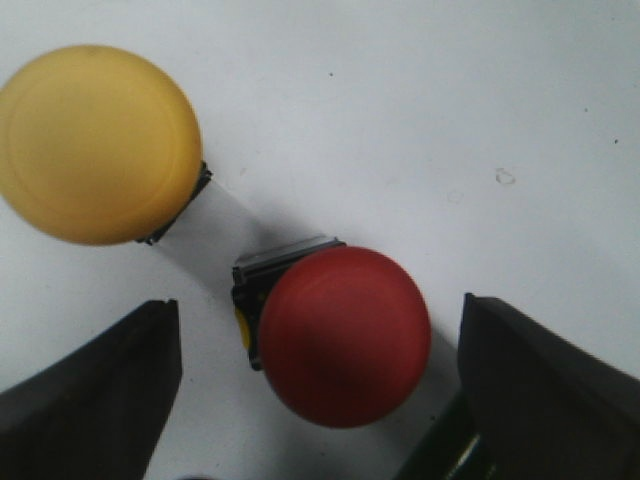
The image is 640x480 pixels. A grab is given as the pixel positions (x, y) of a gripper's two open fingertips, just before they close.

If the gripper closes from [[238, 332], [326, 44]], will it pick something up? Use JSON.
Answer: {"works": false, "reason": "finger_hits_object"}

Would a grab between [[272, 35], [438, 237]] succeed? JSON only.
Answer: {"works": false, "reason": "misses"}

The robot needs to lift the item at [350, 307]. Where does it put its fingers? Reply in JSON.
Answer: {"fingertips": [[248, 411], [384, 223]]}

